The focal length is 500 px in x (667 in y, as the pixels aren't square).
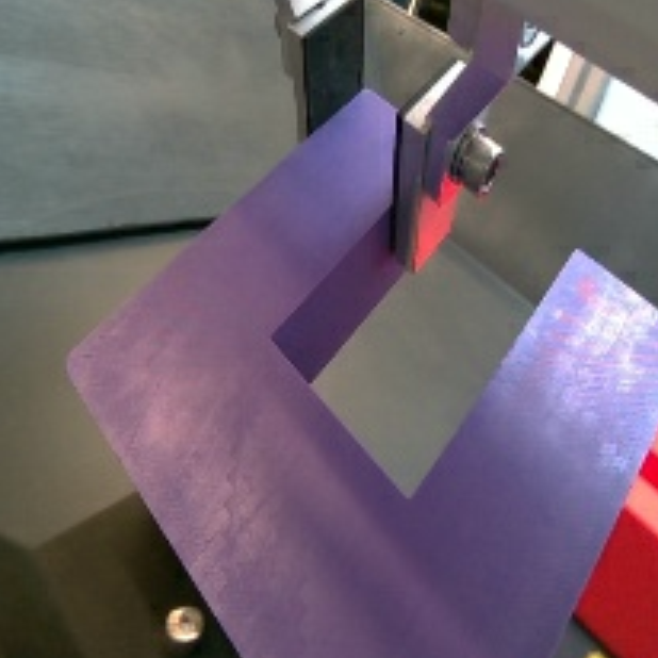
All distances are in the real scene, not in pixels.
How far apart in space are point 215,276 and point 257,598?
8.2 cm

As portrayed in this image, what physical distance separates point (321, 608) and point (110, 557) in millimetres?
85

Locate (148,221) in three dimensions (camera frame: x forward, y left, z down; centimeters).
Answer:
(32.9, 11.9, -5.3)

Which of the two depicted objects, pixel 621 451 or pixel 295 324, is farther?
pixel 295 324

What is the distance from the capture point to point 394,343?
0.357 meters

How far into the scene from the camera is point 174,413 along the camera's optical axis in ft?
0.502

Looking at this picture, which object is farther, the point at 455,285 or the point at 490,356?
the point at 455,285

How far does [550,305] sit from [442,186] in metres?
0.048

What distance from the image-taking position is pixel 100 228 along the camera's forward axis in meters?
0.305

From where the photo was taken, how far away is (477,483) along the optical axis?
14.1cm

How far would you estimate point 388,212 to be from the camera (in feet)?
0.616

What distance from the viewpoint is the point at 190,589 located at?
0.576ft

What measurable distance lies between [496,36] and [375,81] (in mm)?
462

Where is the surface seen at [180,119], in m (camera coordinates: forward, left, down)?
(0.361, 0.108, -0.115)

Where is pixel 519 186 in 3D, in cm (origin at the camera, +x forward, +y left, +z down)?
(51.2, -20.0, -11.2)

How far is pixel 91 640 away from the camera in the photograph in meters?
0.154

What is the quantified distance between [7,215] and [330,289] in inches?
7.69

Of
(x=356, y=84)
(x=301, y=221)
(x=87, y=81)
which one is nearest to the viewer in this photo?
(x=301, y=221)

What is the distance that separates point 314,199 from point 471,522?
0.103 meters

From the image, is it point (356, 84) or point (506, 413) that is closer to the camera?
point (506, 413)

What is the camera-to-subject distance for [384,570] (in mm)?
132

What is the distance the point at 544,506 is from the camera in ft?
0.449

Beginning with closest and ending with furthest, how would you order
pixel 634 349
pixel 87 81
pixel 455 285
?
pixel 634 349, pixel 87 81, pixel 455 285
